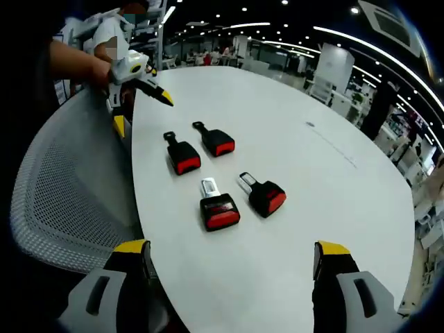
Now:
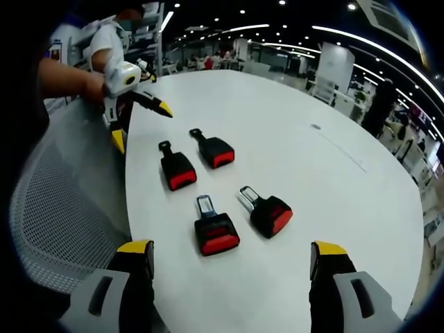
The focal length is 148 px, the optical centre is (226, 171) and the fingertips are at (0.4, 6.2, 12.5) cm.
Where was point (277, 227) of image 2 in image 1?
[273, 207]
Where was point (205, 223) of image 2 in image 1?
[209, 202]
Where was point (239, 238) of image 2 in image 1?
[240, 215]
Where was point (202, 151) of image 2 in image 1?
[204, 141]
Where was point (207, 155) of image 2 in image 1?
[209, 145]
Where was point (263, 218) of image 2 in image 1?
[260, 200]
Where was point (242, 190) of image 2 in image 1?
[241, 175]
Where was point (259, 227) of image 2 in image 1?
[256, 207]
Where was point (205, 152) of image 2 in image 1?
[208, 142]
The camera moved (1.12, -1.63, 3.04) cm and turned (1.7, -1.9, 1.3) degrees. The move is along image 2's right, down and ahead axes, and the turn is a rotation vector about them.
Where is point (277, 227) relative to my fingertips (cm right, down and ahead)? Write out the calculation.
Match in image 1: (273, 207)
Lens distortion: too large to triangulate
Estimated depth: about 18.0 cm
Right of the camera: about 7.0 cm
Down from the camera: about 7.5 cm
Offset = (right, down, depth) - fingertips = (7.0, 7.5, 18.0) - (0.4, 6.2, 12.5) = (6.6, 1.3, 5.5) cm
Between the fingers? no
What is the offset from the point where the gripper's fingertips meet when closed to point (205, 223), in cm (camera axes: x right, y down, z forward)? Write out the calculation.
Match in image 1: (209, 202)
Lens distortion: too large to triangulate
Estimated depth: about 17.8 cm
Right of the camera: about -2.6 cm
Down from the camera: about 6.6 cm
Offset = (right, down, depth) - fingertips = (-2.6, 6.6, 17.8) - (0.4, 6.2, 12.5) = (-3.0, 0.4, 5.3) cm
Between the fingers? no
